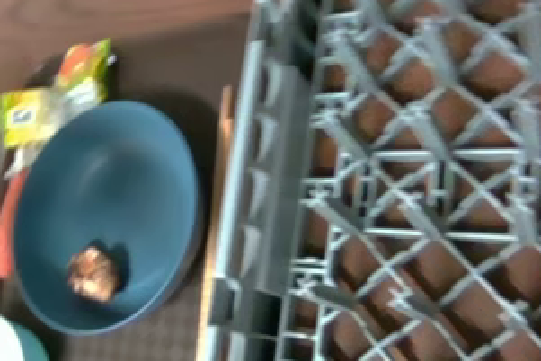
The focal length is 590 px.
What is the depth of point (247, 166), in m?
0.38
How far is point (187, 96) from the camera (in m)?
0.53
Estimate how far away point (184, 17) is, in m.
0.56
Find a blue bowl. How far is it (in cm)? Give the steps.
Location: (112, 198)
Opposite edges: (106, 105), (106, 329)
Size in the image = 329 - 105 = 224 px
Real size ~ 19.8 cm
Distance from the camera = focal length * real size / size in the image = 590 * 19.8 / 224 = 52.2 cm
